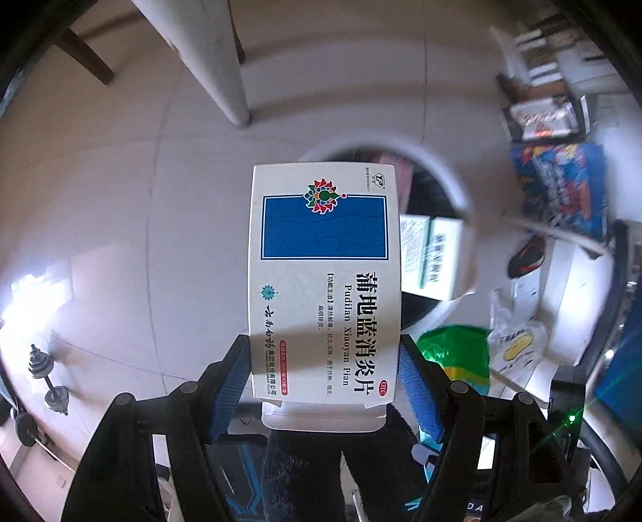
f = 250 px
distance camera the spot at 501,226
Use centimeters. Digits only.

56.4

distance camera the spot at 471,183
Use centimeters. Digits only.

51.7

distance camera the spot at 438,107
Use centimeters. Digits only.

45.2

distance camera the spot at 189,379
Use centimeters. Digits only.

53.7

